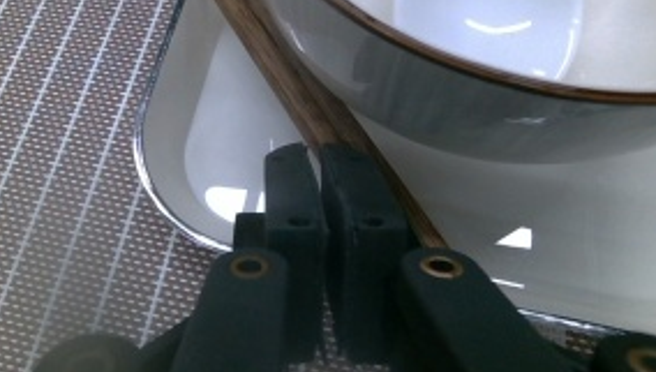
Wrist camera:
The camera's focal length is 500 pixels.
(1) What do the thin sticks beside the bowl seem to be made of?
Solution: They seem to be made of wood.
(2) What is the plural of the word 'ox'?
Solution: The plural of 'ox' is 'oxen'.
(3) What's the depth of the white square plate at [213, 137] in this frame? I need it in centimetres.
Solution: 13.5
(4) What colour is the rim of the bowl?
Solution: The rim of the bowl is brown.
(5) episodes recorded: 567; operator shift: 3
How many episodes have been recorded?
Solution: 567 episodes have been recorded.
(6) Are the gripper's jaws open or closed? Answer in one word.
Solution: Closed
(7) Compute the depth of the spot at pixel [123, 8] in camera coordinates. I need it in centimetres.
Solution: 15.0
